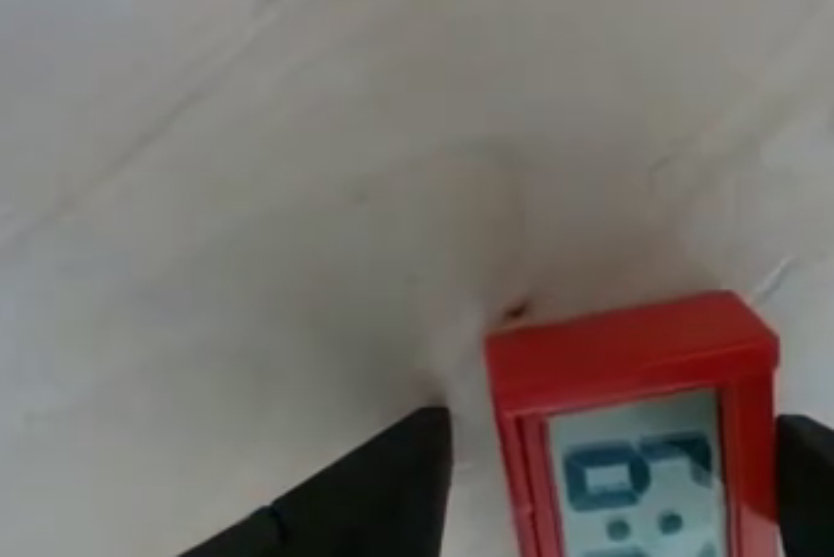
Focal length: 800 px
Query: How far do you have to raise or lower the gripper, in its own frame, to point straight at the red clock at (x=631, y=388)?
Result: Up 15 mm.
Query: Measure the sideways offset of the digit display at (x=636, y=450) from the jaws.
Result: Right 3 mm.
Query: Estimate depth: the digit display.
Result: 98 mm.
